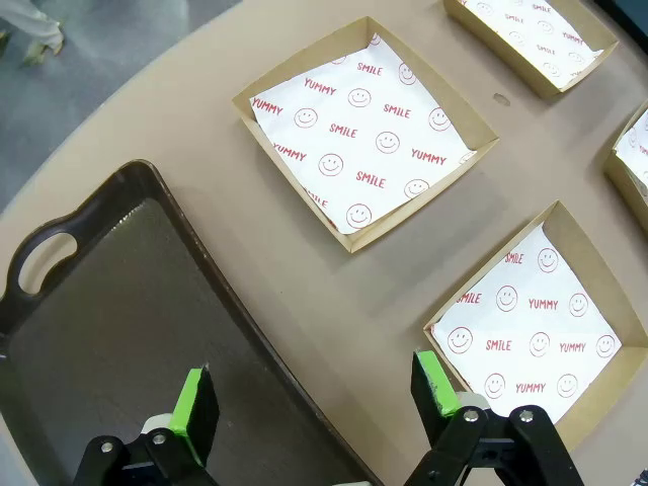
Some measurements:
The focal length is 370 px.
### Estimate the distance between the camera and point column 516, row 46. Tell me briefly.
26.2 centimetres from the camera.

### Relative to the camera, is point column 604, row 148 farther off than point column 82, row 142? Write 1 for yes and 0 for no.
0

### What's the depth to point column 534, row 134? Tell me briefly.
25.2 centimetres, roughly.

